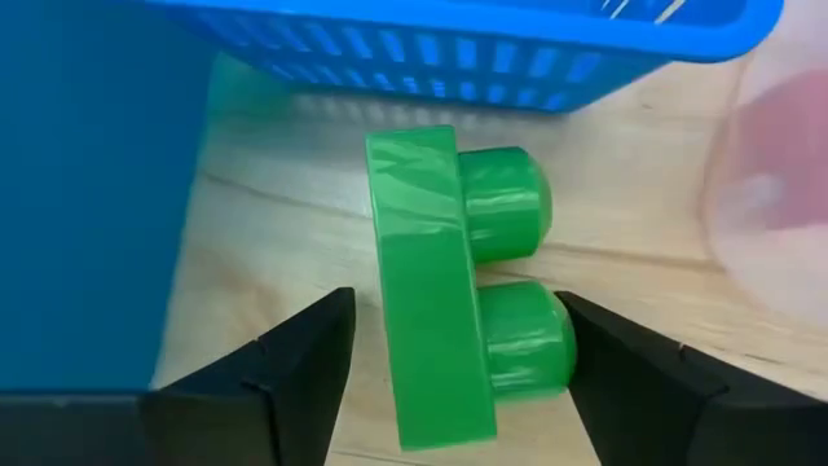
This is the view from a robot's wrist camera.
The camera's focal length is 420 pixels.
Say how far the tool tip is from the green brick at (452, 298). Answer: 2.9 centimetres
